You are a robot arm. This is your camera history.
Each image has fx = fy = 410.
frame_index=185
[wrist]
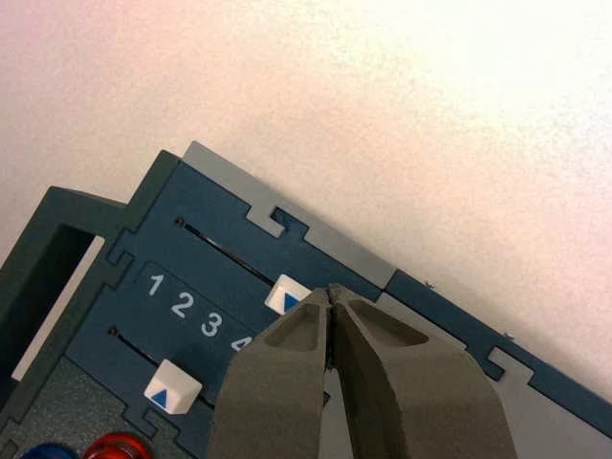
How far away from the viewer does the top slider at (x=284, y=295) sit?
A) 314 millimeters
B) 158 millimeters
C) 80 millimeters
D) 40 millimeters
B
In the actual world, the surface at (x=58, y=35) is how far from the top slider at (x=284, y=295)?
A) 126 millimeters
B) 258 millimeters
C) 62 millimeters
B
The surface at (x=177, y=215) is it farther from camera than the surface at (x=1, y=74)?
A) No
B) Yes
A
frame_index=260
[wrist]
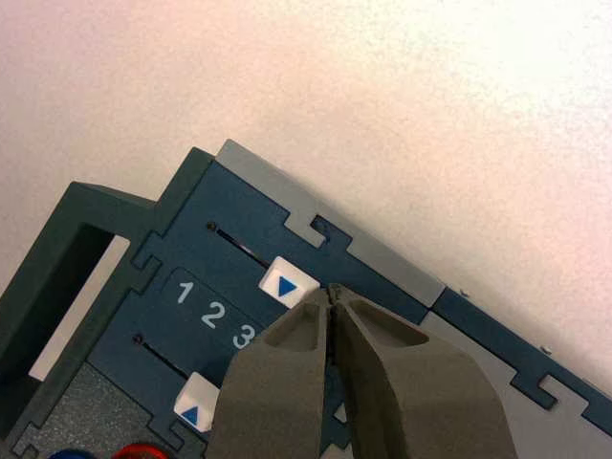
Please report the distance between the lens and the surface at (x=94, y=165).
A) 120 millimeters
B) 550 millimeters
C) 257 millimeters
C
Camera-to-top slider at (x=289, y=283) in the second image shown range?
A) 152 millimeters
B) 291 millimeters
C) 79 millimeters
A
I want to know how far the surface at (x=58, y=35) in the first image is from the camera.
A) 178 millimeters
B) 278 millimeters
B
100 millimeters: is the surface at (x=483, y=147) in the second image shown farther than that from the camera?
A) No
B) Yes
B
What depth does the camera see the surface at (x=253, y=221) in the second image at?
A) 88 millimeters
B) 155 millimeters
B
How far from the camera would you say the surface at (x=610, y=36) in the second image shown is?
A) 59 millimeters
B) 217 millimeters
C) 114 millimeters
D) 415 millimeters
B
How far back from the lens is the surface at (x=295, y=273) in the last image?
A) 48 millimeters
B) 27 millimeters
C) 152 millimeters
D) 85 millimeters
C
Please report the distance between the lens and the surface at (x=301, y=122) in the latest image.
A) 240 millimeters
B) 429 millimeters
A
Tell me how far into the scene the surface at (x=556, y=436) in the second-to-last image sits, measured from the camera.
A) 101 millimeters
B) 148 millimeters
B
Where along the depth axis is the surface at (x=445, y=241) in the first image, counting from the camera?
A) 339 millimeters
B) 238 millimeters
B
